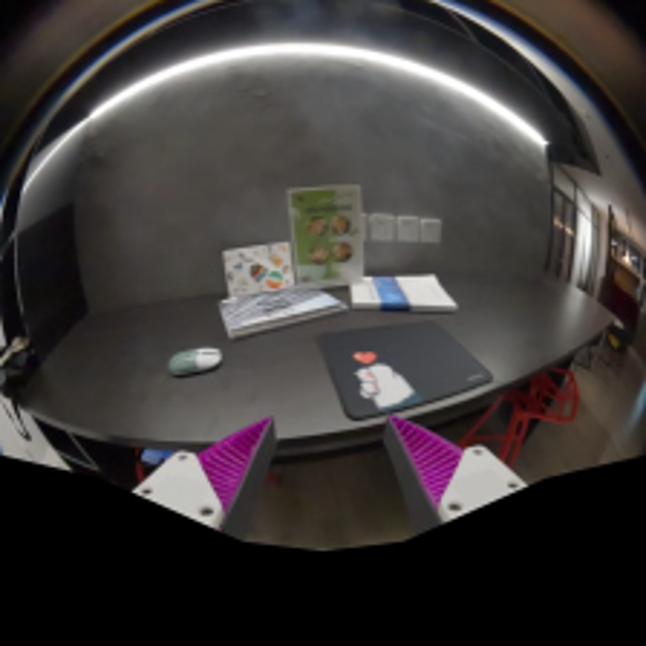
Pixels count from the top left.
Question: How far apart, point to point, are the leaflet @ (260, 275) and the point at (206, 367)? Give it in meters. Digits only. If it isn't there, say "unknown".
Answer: 0.412

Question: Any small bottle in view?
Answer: No.

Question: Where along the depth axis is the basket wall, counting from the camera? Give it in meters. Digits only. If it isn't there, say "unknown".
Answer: unknown

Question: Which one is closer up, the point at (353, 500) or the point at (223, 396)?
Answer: point at (223, 396)

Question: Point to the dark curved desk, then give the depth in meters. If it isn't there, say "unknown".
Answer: (174, 405), 0.339m

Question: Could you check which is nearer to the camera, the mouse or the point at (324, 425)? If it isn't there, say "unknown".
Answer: point at (324, 425)

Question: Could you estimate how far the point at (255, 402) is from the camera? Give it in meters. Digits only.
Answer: 0.360

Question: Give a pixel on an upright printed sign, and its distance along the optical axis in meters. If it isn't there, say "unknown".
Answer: (327, 229), 0.710m

